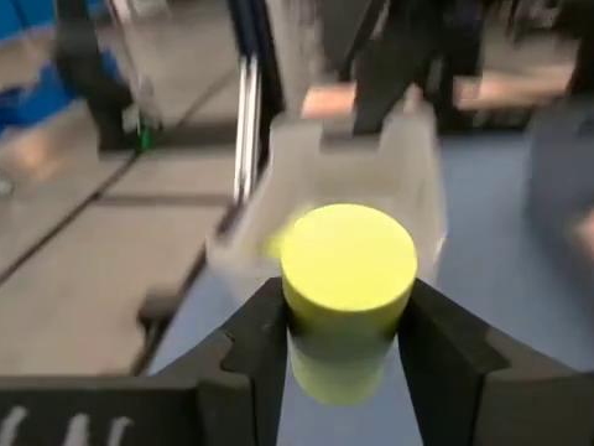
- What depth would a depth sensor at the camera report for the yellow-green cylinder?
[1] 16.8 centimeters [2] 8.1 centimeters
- 2
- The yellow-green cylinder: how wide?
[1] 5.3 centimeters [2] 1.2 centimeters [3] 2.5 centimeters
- 3
